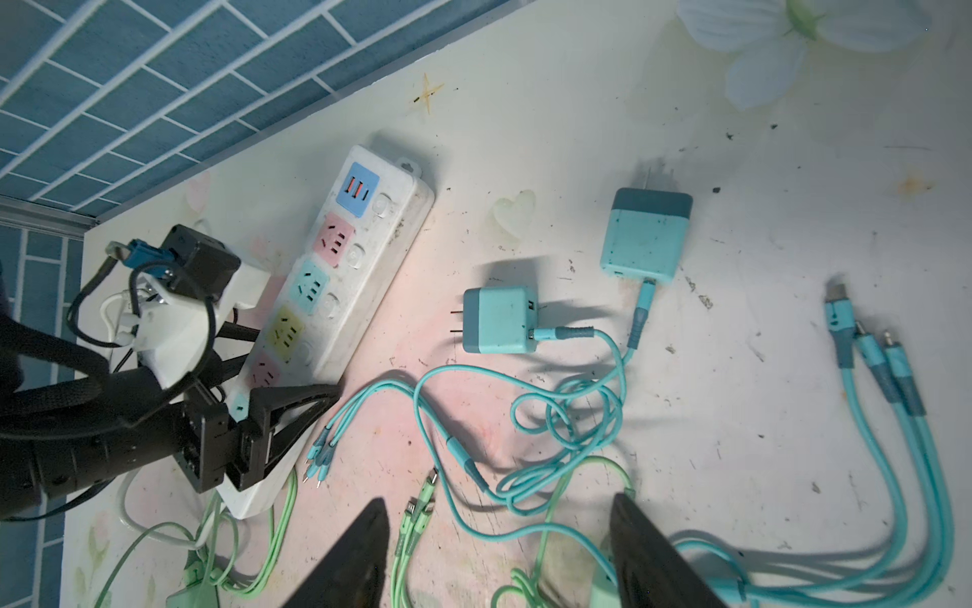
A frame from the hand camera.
1. Suppose this picture is shown in an ordinary, unmirrored preview. Does the power strip @ <391, 247> appear on the left or right side of the large charger @ <647, 242>?
left
2. If you guide a person facing the camera toward the large charger @ <647, 242> by clock directions, with 12 straight ahead, is it closer to 3 o'clock or 9 o'clock?
9 o'clock
